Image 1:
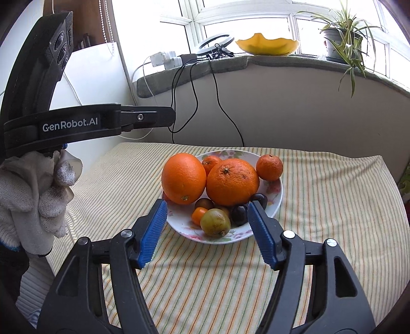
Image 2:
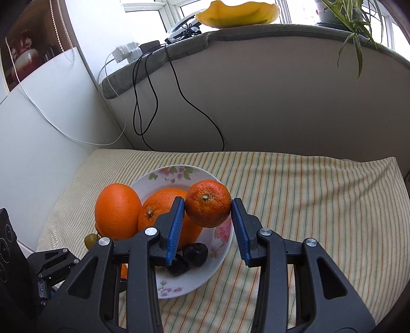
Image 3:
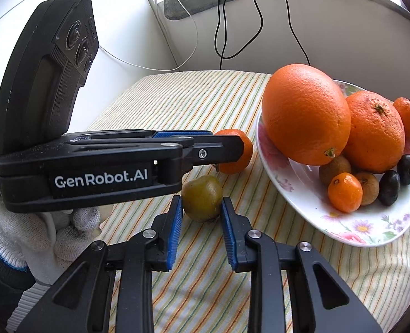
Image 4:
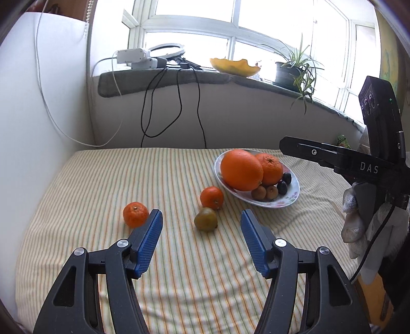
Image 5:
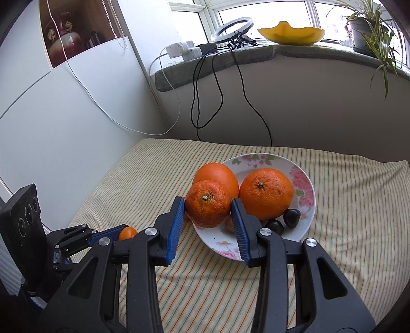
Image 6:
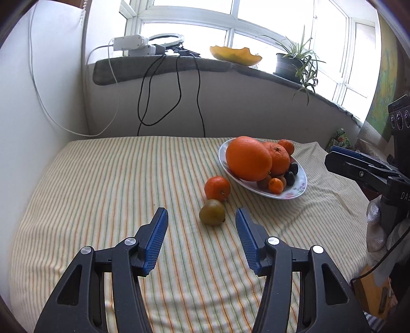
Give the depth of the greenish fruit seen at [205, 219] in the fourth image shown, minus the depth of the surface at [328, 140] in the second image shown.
-9.6cm
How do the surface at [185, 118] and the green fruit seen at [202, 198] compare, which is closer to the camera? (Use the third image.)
the green fruit seen at [202, 198]
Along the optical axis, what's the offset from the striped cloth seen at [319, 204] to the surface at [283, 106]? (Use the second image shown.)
around 14.8cm
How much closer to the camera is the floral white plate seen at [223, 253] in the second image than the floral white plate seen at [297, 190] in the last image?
10.8cm
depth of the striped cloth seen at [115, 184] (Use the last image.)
around 22.6cm
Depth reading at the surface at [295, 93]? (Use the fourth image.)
around 50.9cm
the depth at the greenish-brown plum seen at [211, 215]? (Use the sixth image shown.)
around 18.6cm
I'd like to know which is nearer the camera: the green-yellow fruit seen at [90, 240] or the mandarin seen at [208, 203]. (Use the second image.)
the mandarin
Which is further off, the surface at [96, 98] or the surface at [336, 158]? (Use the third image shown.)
the surface at [96, 98]
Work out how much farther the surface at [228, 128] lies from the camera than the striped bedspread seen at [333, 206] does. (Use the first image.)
around 31.2cm
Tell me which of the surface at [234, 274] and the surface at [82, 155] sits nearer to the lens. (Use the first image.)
the surface at [234, 274]
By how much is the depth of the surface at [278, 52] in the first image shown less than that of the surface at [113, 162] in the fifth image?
15.2cm
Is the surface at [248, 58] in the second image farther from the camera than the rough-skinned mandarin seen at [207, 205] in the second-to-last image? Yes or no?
yes
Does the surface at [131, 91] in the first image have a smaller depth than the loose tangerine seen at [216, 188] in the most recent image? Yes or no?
no
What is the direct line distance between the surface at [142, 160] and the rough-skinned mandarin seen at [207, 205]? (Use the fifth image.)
around 37.3cm
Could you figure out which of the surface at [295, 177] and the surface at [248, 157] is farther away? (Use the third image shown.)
the surface at [248, 157]
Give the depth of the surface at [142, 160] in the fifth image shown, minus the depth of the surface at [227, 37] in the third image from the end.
-49.3cm
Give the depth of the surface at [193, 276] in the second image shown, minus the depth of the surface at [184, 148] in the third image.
4.0cm
